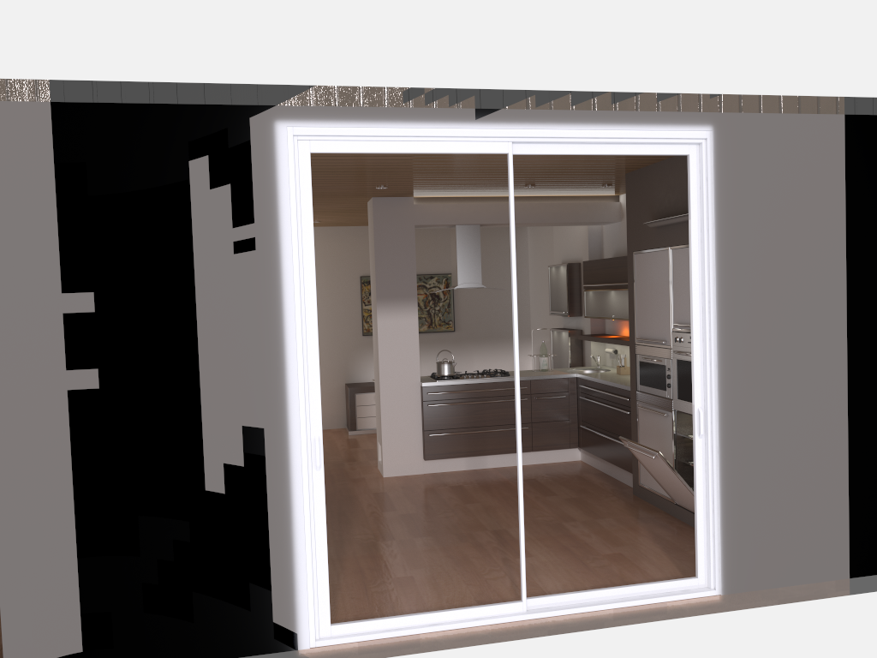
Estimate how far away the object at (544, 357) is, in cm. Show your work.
Edge pixels: (542, 340), (542, 370)
Real size ≈ 32.1 cm
Size in the image = 370 − 340 = 30 px
Focal length ≈ 760 px
Depth = focal length × real size / size in the image = 760 × 32.1 / 30 = 813.2 cm
